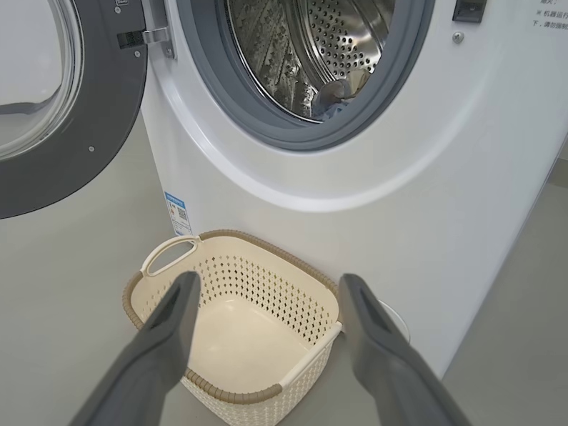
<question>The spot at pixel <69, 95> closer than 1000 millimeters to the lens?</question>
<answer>Yes.</answer>
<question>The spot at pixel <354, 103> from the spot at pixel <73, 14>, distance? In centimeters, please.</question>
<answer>About 33.4 centimeters.</answer>
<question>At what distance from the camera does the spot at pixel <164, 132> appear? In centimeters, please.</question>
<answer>About 57.6 centimeters.</answer>
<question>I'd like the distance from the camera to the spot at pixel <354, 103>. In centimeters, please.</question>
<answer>About 36.8 centimeters.</answer>
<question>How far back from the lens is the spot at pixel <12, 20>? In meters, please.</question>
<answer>About 0.354 meters.</answer>
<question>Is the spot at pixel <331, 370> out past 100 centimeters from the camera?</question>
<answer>No.</answer>
